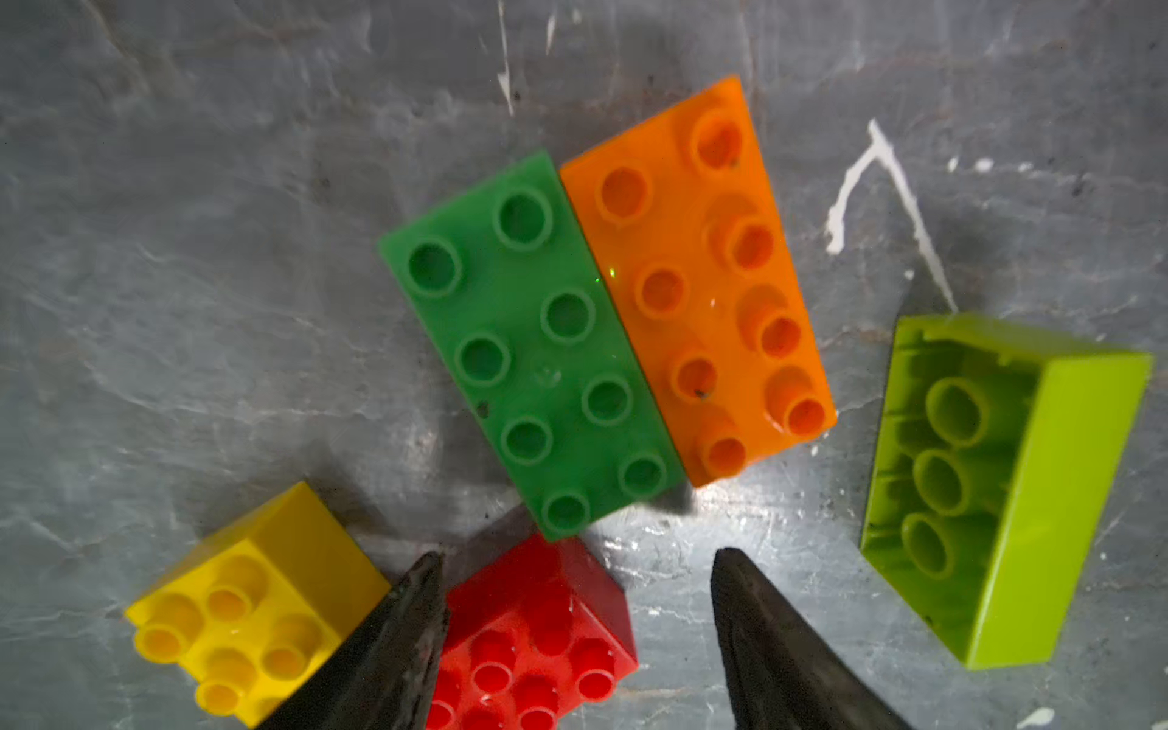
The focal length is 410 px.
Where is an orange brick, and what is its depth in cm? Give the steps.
Position in the image: (671, 196)
Edges: (622, 320), (788, 253)
Span in pixels = √((788 - 622)² + (320 - 253)²) = 179 px
Actual span ≈ 3.0 cm
Depth = focal length × actual span / span in pixels = 410 × 3.0 / 179 = 6.9 cm
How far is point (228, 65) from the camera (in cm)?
7.4
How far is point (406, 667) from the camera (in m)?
0.08
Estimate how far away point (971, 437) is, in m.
0.08
